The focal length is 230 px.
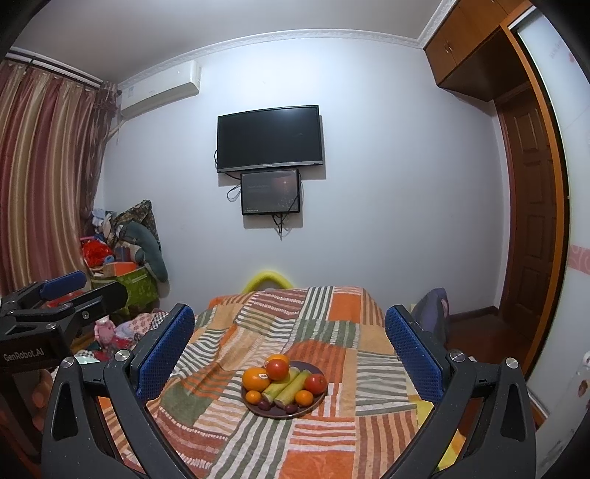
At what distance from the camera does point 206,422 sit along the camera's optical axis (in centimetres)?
33.0

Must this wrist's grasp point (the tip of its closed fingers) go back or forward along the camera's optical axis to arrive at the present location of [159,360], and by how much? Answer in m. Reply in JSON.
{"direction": "back", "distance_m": 0.050}

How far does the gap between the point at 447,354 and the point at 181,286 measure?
6.290 feet

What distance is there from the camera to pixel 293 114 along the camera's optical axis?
4.467ft

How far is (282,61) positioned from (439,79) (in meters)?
1.28

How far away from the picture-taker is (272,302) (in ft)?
2.76

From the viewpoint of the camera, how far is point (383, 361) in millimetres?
507

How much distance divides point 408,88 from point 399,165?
690 millimetres

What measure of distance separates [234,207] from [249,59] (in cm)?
124.5

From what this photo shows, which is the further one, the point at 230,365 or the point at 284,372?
the point at 230,365

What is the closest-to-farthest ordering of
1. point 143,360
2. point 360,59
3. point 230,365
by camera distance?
point 143,360
point 230,365
point 360,59

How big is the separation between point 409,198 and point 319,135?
76.3 centimetres

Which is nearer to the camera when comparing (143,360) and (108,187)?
(143,360)

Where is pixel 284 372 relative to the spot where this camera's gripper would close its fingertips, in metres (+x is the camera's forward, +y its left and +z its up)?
(0.305, 0.010, -0.238)

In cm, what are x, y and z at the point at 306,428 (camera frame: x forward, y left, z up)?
(32.6, -3.4, -34.8)

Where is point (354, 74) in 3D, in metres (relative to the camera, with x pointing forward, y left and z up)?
(1.324, -0.497, 1.282)

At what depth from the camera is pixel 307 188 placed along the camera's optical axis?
149.9cm

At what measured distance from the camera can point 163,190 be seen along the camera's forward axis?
160.5 centimetres

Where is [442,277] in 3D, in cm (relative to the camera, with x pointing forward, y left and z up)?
(148.3, -120.9, -26.4)

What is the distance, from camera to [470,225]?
1.39m

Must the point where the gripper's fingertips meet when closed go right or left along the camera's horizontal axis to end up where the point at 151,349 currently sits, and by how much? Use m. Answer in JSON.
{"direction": "left", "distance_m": 0.060}

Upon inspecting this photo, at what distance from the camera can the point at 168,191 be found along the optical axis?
1.60 m

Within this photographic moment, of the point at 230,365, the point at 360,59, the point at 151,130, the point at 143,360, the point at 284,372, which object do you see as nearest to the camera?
the point at 143,360

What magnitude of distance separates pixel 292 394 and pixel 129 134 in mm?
2322

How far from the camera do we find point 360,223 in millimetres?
1494

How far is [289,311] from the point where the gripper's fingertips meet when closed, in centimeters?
70.5
